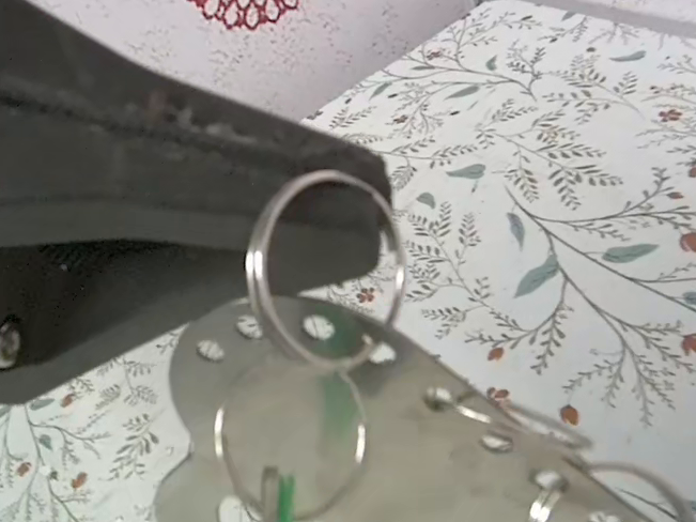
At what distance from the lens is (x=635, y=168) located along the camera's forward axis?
506 millimetres

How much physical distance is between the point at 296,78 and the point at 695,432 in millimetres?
543

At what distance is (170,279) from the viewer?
0.111 metres

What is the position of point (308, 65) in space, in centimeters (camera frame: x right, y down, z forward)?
(-4.8, -20.3, 78.2)

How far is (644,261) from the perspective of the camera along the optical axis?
446mm

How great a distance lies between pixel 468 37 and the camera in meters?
0.730

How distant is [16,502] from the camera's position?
0.475 m

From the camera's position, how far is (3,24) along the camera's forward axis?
0.291 feet

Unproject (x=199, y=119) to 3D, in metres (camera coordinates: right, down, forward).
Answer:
(-0.019, -0.017, 0.089)

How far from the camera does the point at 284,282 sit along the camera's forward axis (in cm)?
9.6

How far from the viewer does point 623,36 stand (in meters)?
0.631

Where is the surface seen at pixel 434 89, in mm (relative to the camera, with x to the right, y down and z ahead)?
(77, -152, 678)

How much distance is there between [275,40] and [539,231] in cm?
38.8

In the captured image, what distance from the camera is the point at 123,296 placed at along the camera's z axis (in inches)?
4.54
